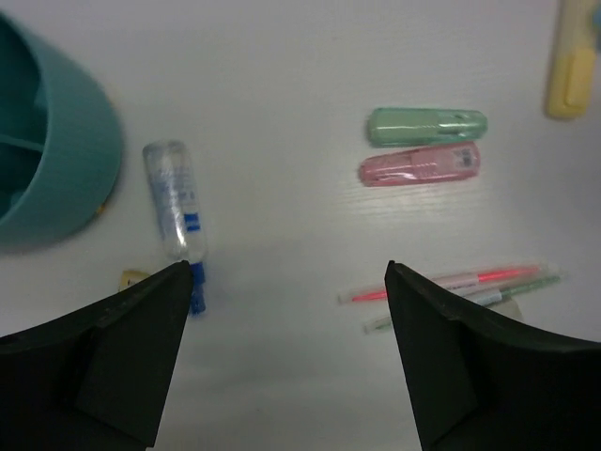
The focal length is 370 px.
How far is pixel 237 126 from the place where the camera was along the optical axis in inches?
11.29

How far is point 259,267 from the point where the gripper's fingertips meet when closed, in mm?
138

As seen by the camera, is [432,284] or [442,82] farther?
[442,82]

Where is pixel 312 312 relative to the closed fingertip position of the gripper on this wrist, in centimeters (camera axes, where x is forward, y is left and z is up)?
(13.1, -1.3, -4.7)

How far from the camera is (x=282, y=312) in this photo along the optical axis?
0.925 feet

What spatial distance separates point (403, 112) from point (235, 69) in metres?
0.134

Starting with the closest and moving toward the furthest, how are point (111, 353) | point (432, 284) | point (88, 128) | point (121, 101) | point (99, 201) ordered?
point (111, 353) → point (432, 284) → point (88, 128) → point (99, 201) → point (121, 101)

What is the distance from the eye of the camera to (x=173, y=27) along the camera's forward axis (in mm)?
291

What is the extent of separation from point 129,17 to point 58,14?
5.9cm

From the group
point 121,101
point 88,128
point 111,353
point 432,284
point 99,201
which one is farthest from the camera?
point 121,101

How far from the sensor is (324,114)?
0.283 meters

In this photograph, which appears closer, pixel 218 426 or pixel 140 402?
pixel 140 402

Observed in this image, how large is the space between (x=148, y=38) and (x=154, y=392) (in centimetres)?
28.1

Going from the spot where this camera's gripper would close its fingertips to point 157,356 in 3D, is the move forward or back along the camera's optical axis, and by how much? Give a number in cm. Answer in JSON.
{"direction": "back", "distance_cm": 3.4}

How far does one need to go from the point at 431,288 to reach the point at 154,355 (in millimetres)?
87

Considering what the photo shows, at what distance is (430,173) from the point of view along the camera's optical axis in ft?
0.880

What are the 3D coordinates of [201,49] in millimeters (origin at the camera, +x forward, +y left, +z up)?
(290, 81, 140)

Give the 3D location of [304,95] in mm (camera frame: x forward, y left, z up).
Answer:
(284, -1, 101)

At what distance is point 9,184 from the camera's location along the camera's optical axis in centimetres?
25.3

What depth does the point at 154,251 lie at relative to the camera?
28.8 cm

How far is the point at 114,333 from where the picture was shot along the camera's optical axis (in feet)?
0.292

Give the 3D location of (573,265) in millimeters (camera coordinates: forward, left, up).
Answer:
(271, -201, -29)

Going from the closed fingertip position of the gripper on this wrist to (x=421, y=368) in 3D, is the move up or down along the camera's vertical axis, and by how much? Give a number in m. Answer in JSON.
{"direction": "down", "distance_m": 0.023}

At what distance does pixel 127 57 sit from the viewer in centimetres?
29.3

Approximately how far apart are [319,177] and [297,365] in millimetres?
145

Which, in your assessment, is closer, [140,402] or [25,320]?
[140,402]

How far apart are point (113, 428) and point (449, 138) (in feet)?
0.863
